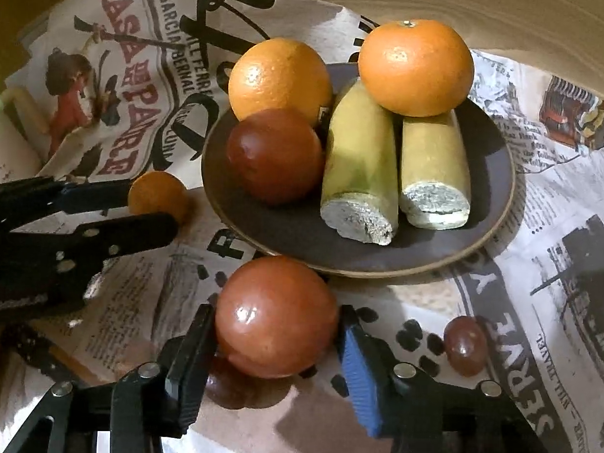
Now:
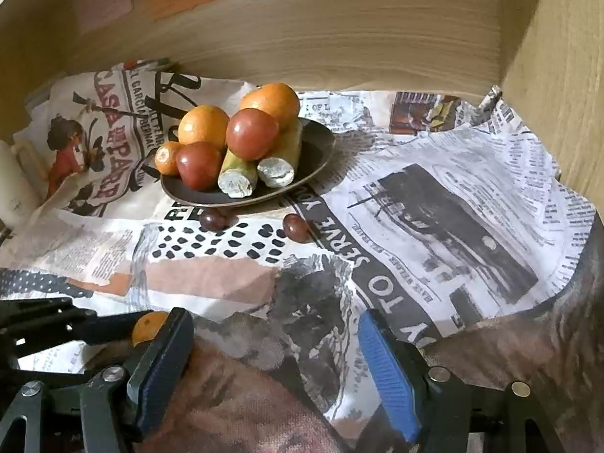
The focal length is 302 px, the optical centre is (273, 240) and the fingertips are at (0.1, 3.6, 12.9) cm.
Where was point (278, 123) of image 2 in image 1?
[442, 107]
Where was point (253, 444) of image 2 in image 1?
out of view
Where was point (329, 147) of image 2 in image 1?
[505, 161]
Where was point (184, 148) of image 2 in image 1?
[251, 130]
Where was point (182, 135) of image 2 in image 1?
[241, 87]
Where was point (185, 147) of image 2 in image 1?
[253, 128]
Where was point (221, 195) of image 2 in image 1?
[323, 233]
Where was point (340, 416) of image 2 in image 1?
out of view
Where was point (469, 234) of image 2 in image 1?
out of view
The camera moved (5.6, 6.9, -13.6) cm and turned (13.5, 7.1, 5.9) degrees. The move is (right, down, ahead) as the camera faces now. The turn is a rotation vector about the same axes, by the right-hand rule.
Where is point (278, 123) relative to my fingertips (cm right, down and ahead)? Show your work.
In image 1: (442, 107)
Lens distortion: too large to triangulate
Estimated depth ≈ 24.9 cm
Right of the camera ≈ 0.4 cm
Down from the camera ≈ -10.2 cm
Offset = (right, down, depth) - fingertips = (0.4, -10.2, 24.9) - (0.1, 3.6, 12.9) = (0.3, -13.8, 12.0) cm
Between the fingers? no
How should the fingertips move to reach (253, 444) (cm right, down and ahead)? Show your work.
In image 1: out of view, so can't triangulate
Estimated depth ≈ 12.1 cm
Right of the camera ≈ -0.9 cm
Down from the camera ≈ 9.8 cm
Offset = (right, down, depth) - fingertips = (-0.9, 9.8, 12.1) - (0.1, 3.6, 12.9) = (-1.0, 6.2, -0.8) cm
Between the fingers? no
